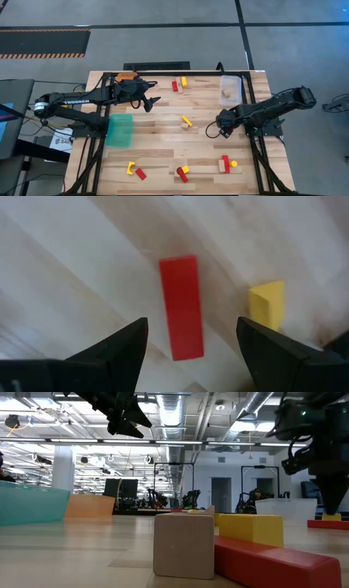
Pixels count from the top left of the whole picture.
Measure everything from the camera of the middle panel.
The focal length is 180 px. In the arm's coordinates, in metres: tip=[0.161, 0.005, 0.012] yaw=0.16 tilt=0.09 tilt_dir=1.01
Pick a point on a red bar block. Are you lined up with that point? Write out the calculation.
Red bar block: at (181, 307)
Spot straight below the gripper: (189, 313)
Offset right in the image ≈ -0.006 m
Offset up in the image ≈ 0.005 m
Image right, in the arm's axes = (cos(yaw), sin(yaw)) = (cos(0.16), sin(0.16)) = (0.987, 0.159)
Image up, in the arm's axes = (-sin(yaw), cos(yaw)) = (-0.159, 0.987)
Move = offset right × image right + offset up × image up = -0.006 × (0.987, 0.159) + 0.005 × (-0.159, 0.987) = (-0.007, 0.004) m
New position = tip + move = (0.161, 0.005) + (-0.007, 0.004) = (0.154, 0.009) m
Length of the move = √((-0.007)² + 0.004²) = 0.008 m
Lined up (within 0.02 m)? 0.008 < 0.02, so yes
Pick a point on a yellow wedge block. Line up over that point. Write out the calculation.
Yellow wedge block: at (268, 303)
Spot straight below the gripper: (189, 313)
Offset right in the image ≈ 0.057 m
Offset up in the image ≈ 0.008 m
Image right, in the arm's axes = (cos(yaw), sin(yaw)) = (cos(0.16), sin(0.16)) = (0.987, 0.159)
Image up, in the arm's axes = (-sin(yaw), cos(yaw)) = (-0.159, 0.987)
Move = offset right × image right + offset up × image up = 0.057 × (0.987, 0.159) + 0.008 × (-0.159, 0.987) = (0.055, 0.017) m
New position = tip + move = (0.161, 0.005) + (0.055, 0.017) = (0.216, 0.022) m
Length of the move = √(0.055² + 0.017²) = 0.058 m
Lined up to begin with (within 0.02 m)? 0.058 ≥ 0.02, so no
